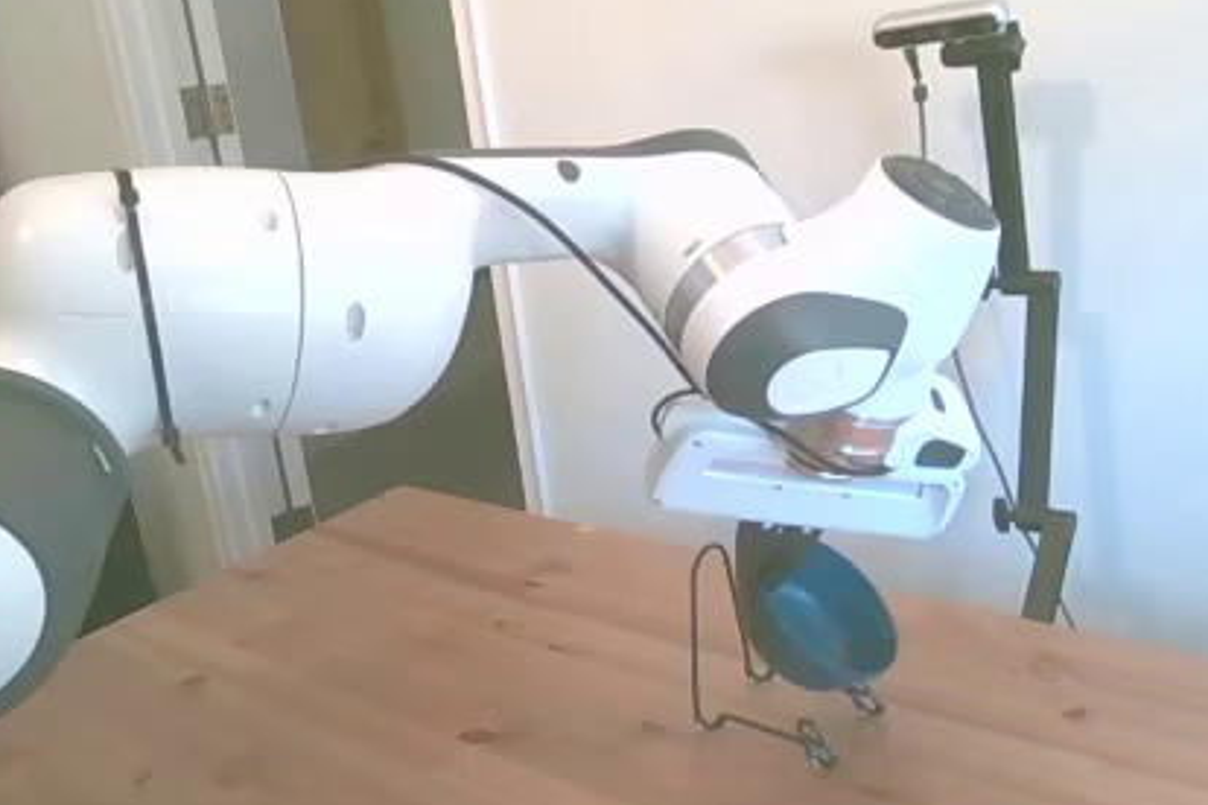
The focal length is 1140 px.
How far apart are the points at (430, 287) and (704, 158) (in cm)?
22.3
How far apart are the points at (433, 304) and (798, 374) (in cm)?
19.9
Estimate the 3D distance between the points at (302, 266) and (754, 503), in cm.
38.6
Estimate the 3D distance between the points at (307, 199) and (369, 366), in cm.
6.8
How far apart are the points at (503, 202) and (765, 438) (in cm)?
23.0
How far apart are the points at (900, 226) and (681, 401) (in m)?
0.18
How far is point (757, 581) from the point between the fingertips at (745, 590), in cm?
2.7
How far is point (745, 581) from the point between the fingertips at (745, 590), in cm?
2.7
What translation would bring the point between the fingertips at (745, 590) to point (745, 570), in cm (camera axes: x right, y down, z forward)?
-0.5, -2.1, -3.3
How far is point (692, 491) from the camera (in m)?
0.71
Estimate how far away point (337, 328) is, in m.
0.43
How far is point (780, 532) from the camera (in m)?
0.75
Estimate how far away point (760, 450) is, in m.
0.69
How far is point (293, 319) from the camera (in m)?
0.44
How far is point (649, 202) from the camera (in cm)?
60.9
